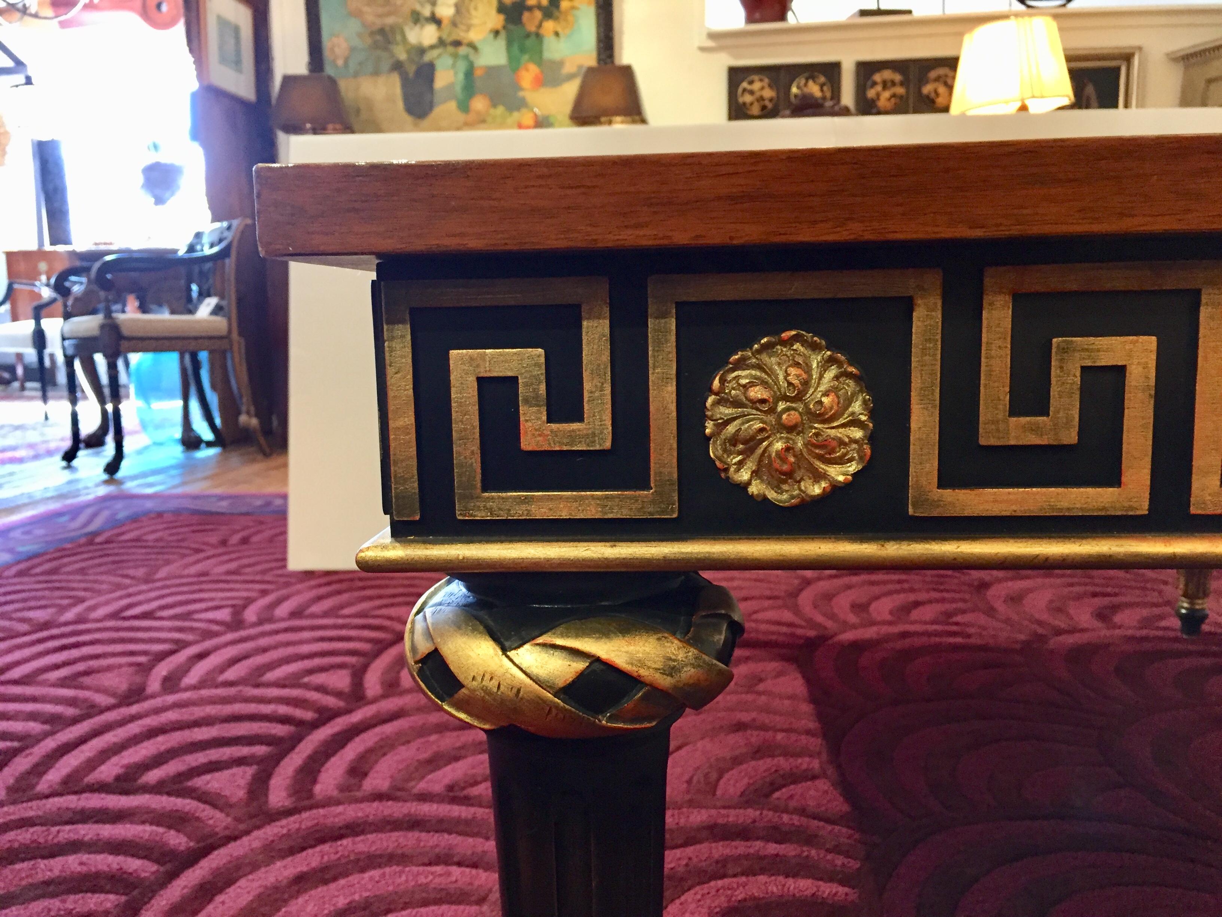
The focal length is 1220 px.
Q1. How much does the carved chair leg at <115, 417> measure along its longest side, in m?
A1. 0.38 m.

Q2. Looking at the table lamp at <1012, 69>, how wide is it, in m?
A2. 0.32 m.

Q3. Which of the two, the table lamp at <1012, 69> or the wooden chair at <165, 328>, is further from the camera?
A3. The wooden chair.

